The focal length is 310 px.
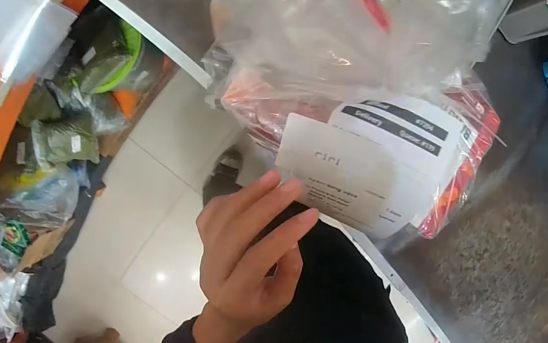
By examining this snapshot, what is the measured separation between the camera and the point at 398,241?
329mm

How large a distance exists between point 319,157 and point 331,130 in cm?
1.9

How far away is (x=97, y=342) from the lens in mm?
1200

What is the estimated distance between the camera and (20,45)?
273 mm

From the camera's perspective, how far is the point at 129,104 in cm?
91.6

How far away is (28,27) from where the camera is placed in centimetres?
26.8

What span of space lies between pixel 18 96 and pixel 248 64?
1.285 feet

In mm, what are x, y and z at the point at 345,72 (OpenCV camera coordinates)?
(40, -55, 160)

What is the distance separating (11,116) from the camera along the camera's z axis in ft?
1.108

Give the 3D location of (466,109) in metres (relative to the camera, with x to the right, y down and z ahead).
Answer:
(0.135, -0.048, 0.180)

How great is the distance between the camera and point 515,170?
321 mm

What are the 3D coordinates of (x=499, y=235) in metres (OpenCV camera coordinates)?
(0.320, 0.072, 0.336)

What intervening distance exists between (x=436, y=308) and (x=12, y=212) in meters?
1.103

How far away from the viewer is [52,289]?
1120mm

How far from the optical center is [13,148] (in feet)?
2.523
